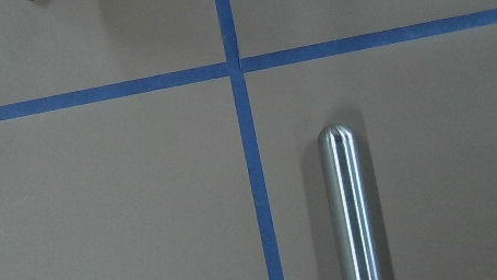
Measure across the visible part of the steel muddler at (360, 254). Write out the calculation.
Physical size ≈ 2.3 cm
Edge pixels: (340, 258), (376, 252)
Size in the image = sqrt((376 - 340)^2 + (258 - 252)^2) = 36 px
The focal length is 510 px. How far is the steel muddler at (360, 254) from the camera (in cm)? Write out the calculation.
Depth = focal length * physical size / size in the image = 510 * 2.3 / 36 = 32.6 cm
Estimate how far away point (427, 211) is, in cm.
33.9
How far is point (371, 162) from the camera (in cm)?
34.0
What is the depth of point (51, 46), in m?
0.346
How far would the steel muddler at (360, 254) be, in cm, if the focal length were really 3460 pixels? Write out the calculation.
Depth = focal length * physical size / size in the image = 3460 * 2.3 / 36 = 221.1 cm
